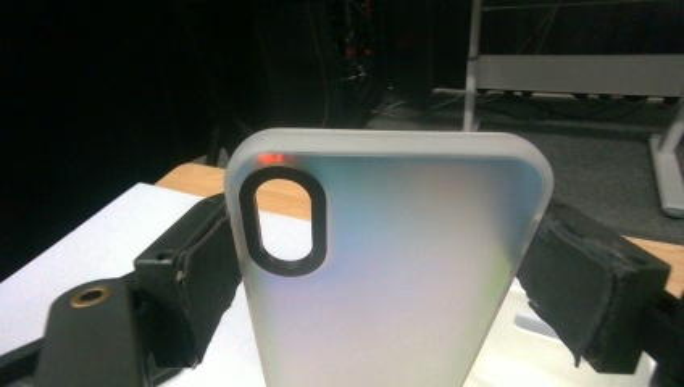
### From the case located at (404, 224), how far is the spot at pixel (584, 189)?
approx. 154.9 cm

### What's the depth to the case located at (404, 224)?
approx. 7.8 cm

### Less than 20 cm from the camera: is that where the spot at pixel (20, 299) is? (yes/no)
no

### How far off is the spot at pixel (404, 89) from the spot at pixel (75, 23)?
approx. 141.0 cm

### What distance separates the spot at pixel (404, 89) from the camera?
approx. 187.8 cm

